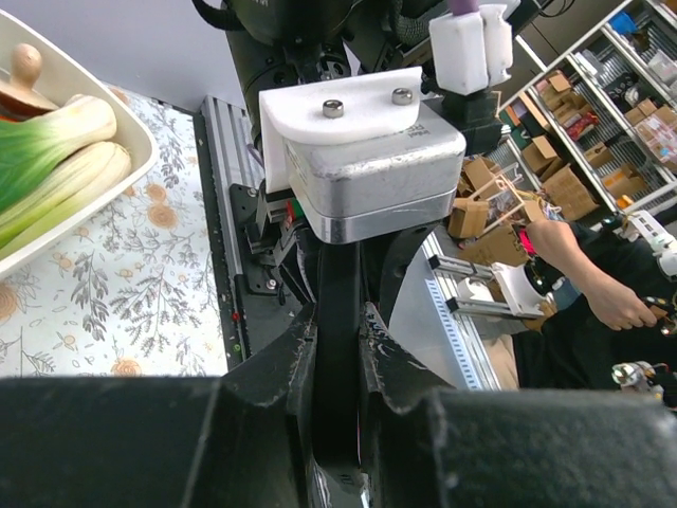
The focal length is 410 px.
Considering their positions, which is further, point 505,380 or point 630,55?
point 630,55

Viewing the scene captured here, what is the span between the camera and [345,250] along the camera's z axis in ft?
0.43

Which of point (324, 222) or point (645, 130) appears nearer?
point (324, 222)

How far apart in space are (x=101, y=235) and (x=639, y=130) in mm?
3749

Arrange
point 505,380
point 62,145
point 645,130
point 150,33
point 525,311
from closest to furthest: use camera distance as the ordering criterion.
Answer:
point 62,145 < point 150,33 < point 505,380 < point 525,311 < point 645,130

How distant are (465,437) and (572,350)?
1150mm

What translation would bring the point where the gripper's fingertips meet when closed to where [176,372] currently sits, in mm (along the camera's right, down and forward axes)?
(-182, 109, 311)

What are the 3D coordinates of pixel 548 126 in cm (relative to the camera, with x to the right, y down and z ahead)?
(190.4, -120.0, 373.7)

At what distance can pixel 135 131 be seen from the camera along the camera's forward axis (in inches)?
20.22

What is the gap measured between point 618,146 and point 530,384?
3253 millimetres

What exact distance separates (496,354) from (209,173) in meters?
0.81

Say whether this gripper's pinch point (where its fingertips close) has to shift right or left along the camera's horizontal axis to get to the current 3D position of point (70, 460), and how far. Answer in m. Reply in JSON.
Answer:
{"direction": "left", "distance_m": 0.018}

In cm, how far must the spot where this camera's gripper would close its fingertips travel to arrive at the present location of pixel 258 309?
44.4

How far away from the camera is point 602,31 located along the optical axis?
3.49 metres

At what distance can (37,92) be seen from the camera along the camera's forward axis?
49.3cm

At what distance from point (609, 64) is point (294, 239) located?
4.38 meters

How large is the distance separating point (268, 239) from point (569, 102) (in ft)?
14.04

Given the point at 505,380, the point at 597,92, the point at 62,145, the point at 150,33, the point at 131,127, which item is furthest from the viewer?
the point at 597,92

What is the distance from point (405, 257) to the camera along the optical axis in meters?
0.19

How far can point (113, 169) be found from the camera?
0.49 metres

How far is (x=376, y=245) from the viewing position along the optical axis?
188 mm

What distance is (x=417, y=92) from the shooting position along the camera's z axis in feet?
0.38

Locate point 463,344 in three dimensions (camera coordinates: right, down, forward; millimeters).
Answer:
(263, 184, 873)

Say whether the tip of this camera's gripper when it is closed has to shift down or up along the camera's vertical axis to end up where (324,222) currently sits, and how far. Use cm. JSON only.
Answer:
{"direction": "up", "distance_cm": 2.9}

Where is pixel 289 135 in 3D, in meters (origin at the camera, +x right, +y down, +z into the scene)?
(-0.013, -0.031, 0.105)

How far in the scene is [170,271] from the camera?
523mm
